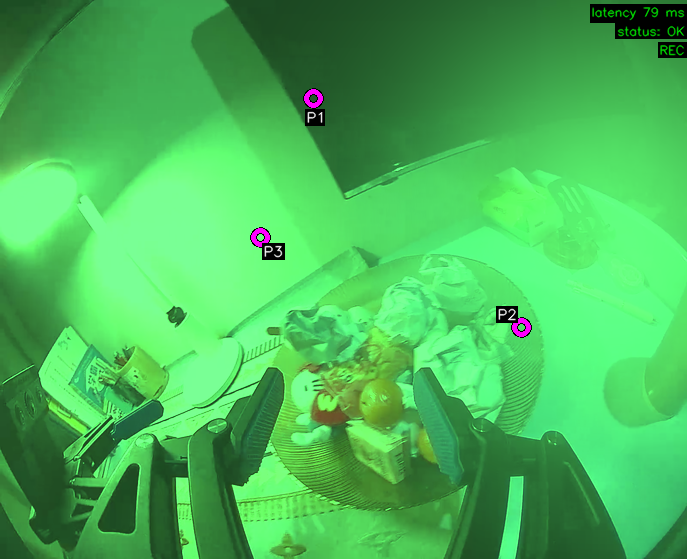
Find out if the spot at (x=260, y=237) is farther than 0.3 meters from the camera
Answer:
Yes
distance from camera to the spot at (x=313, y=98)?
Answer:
0.236 meters
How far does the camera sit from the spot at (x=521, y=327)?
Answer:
0.188 meters
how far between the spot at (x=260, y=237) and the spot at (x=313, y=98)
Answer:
0.259 meters
